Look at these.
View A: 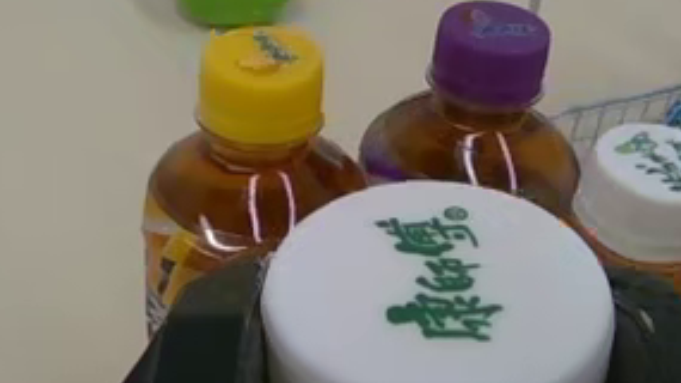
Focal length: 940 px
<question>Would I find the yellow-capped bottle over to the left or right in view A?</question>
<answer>left</answer>
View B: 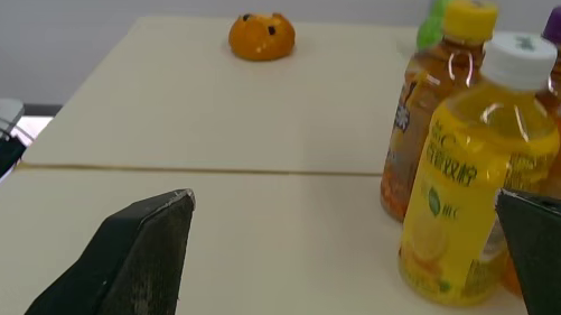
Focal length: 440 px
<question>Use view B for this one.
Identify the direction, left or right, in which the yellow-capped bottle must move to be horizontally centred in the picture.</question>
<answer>left</answer>
